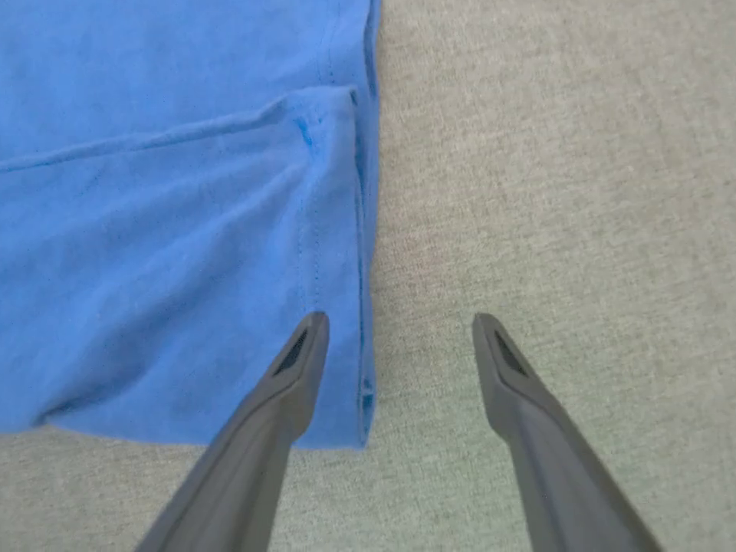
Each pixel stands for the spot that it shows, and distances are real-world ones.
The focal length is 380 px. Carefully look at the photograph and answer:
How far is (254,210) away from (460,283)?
0.071 m

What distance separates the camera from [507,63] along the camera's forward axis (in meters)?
0.133

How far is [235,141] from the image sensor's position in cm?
13.2

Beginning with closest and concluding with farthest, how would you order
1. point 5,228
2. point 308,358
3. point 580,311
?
point 308,358 < point 580,311 < point 5,228

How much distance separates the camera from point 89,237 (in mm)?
130

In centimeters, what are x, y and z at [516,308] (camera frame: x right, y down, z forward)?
(4.8, 1.1, 11.9)

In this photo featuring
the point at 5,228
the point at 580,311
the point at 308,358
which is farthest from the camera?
the point at 5,228

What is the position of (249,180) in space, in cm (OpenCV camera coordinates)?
(-3.9, -3.2, 12.8)

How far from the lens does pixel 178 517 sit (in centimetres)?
5.8

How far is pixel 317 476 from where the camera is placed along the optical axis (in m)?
0.122

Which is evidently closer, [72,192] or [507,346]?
[507,346]

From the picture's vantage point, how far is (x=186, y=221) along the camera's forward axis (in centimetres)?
12.9

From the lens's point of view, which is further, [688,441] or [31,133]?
[31,133]

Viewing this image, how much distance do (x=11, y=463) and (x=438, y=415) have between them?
5.83 inches

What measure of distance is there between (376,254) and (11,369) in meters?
0.122

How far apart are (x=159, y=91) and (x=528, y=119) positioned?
0.445 feet

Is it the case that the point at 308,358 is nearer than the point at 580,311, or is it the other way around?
the point at 308,358

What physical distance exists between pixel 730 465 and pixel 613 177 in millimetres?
100

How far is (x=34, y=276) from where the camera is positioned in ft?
0.430

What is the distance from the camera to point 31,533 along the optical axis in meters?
0.131

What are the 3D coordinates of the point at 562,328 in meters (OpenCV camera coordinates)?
(0.062, 0.017, 0.116)

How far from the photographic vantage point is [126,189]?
13.4cm

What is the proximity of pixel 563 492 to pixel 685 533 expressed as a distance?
9.4 centimetres
